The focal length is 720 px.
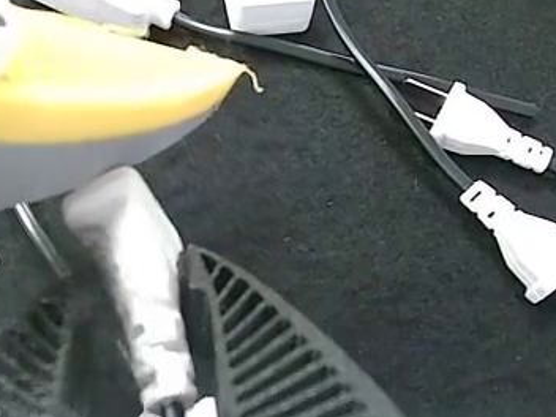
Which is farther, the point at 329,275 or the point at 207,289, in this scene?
the point at 329,275

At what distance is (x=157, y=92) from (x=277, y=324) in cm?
4.1

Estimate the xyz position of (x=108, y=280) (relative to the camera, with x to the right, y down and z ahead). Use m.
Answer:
(-0.030, 0.013, 0.126)

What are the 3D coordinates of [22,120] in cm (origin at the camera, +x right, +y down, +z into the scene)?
(-3.5, -1.2, 9.6)

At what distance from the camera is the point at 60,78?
0.097m

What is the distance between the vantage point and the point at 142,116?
112mm

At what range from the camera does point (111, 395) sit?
0.195 metres

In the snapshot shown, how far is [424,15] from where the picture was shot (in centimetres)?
27.7

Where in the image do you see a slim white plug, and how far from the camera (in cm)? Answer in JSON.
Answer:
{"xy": [128, 242], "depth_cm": 12.7}

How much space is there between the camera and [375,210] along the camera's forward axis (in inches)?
9.20

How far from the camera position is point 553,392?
0.701 feet

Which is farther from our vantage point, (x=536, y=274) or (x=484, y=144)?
(x=484, y=144)

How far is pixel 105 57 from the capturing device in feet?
0.350

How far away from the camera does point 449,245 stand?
0.759ft

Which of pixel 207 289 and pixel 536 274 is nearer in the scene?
pixel 207 289

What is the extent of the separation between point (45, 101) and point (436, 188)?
0.168m

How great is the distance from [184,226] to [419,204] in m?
0.076

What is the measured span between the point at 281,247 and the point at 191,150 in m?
0.044
